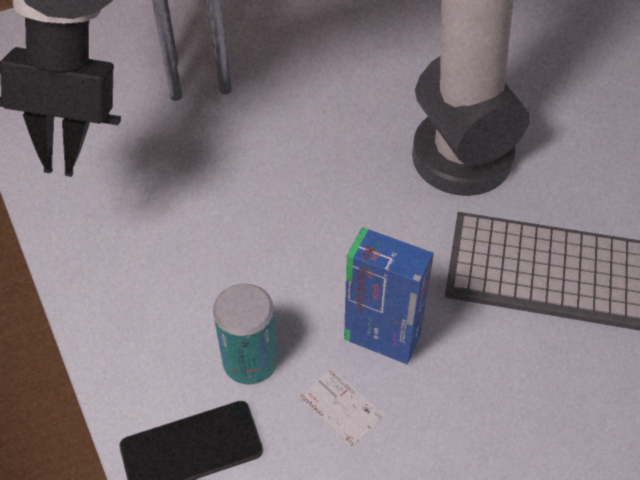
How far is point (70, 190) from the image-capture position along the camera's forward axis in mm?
1253

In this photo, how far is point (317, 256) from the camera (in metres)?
1.186

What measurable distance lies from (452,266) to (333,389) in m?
0.223

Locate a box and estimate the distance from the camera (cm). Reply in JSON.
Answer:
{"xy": [386, 294], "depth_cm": 99.5}

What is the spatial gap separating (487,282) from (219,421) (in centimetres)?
36.8

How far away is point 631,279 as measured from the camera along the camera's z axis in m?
1.143

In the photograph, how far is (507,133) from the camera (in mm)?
1177

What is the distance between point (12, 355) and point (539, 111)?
141.7 centimetres

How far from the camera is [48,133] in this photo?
37.34 inches

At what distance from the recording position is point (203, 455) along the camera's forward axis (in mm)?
1020

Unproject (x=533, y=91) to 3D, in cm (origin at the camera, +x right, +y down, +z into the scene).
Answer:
(31.4, -21.8, 135.8)

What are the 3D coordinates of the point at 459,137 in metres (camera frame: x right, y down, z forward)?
(0.173, -0.127, 1.146)

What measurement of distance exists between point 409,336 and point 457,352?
93mm

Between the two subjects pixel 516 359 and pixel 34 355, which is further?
pixel 34 355

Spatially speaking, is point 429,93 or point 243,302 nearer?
point 243,302

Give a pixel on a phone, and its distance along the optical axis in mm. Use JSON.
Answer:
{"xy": [193, 445], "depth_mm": 1027}

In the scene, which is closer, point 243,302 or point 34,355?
point 243,302

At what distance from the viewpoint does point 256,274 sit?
117.1 centimetres

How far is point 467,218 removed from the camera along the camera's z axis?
1200 millimetres
